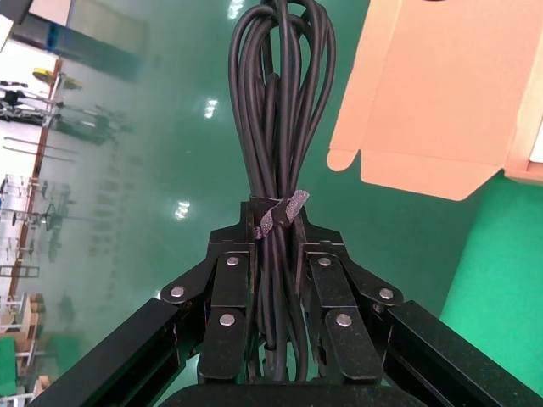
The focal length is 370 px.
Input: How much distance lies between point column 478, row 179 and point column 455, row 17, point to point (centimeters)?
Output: 20.1 centimeters.
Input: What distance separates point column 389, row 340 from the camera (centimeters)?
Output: 10.3 centimeters.
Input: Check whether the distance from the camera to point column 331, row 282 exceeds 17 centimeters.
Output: No.
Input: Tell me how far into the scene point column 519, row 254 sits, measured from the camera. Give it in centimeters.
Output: 40.4 centimeters.
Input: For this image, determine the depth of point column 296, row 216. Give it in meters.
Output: 0.148 meters.
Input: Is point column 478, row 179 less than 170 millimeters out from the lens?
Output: No.
